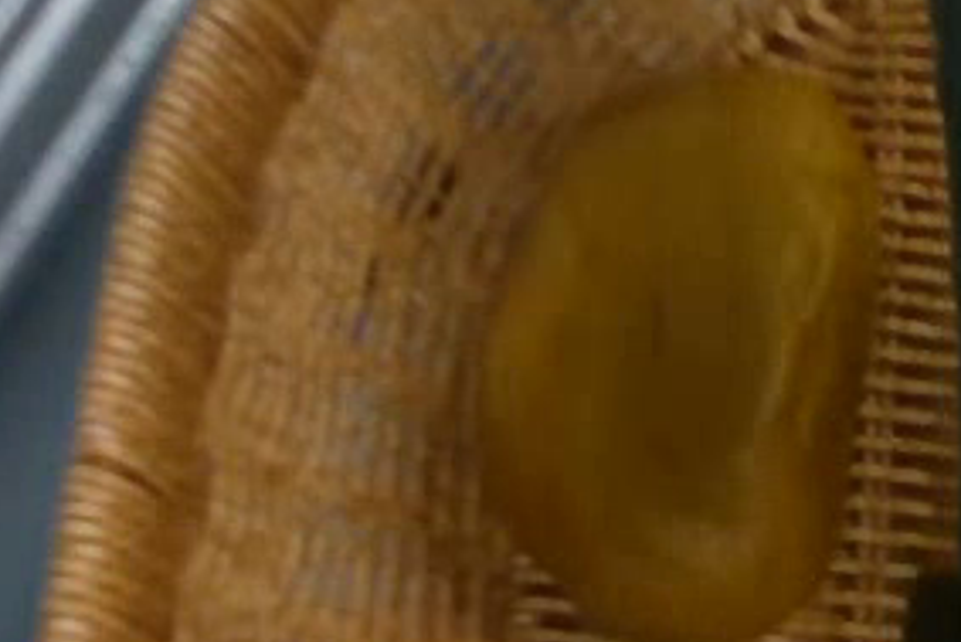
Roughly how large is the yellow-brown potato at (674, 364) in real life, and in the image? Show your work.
Actual size ≈ 8.4 cm
Edges: (633, 640), (717, 75)
Size in the image = √((717 − 633)² + (640 − 75)²) = 571 px
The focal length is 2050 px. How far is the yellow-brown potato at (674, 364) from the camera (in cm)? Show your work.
Distance = focal length × actual size ÷ size in the image = 2050 × 8.4 ÷ 571 = 30.2 cm
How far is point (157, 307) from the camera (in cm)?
29.5
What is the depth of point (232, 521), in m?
0.305
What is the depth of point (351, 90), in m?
0.319
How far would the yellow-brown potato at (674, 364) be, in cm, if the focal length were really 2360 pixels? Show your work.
Distance = focal length × actual size ÷ size in the image = 2360 × 8.4 ÷ 571 = 34.7 cm
